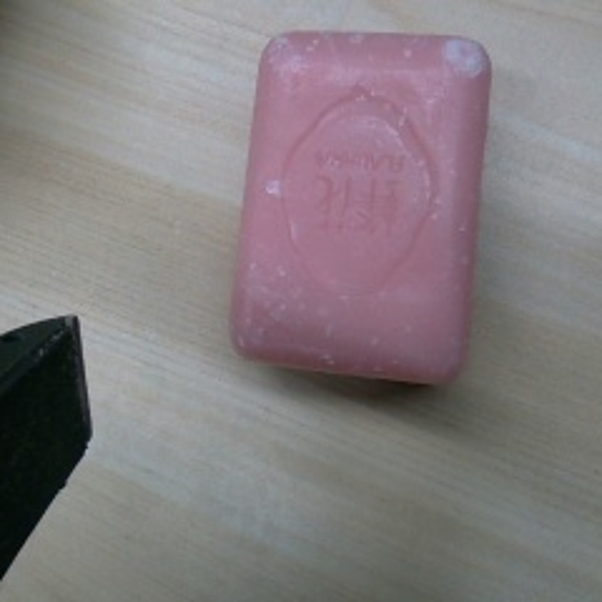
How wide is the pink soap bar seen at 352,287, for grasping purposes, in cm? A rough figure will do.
approximately 5 cm
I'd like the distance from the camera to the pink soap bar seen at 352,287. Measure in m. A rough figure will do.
approximately 0.12 m
